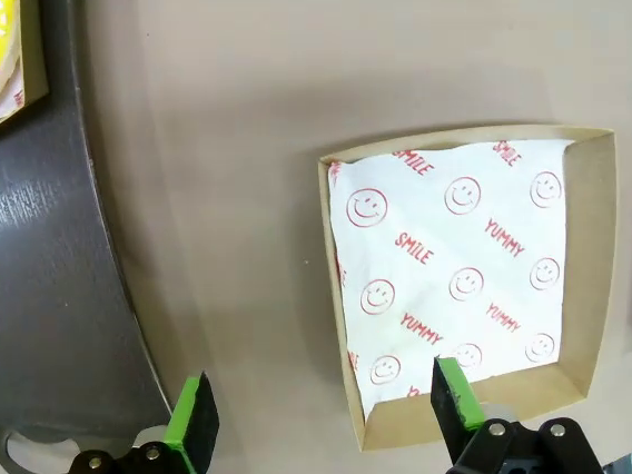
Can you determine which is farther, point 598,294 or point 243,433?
point 243,433

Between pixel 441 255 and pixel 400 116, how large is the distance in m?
0.067

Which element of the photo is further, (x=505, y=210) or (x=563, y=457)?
(x=505, y=210)

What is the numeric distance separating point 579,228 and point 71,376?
0.976ft

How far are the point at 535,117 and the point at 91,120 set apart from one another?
212 mm

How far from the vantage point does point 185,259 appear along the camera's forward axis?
0.611 feet

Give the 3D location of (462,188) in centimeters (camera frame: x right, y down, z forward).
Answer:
(6.6, -2.2, 17.4)

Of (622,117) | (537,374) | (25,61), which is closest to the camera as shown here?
(25,61)

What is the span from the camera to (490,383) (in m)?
0.201

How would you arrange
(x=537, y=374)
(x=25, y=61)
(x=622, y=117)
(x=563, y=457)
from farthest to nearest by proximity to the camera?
(x=537, y=374) > (x=622, y=117) > (x=25, y=61) > (x=563, y=457)

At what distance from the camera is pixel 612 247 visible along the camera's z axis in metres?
0.154

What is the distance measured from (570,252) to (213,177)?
0.183 meters

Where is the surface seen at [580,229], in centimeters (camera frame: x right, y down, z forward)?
(13.3, -0.5, 17.3)

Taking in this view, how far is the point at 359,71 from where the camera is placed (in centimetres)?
16.3

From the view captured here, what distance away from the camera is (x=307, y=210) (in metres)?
0.179

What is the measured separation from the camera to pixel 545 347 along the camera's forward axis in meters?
0.197

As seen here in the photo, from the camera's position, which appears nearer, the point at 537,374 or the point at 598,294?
the point at 598,294

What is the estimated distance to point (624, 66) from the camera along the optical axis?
6.09 inches

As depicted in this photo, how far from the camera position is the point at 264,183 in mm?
176

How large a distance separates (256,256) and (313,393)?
82 millimetres

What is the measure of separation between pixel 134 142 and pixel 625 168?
25.2 cm

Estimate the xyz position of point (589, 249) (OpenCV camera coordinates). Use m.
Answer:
(0.137, 0.005, 0.169)

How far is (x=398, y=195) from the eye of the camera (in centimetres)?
17.4
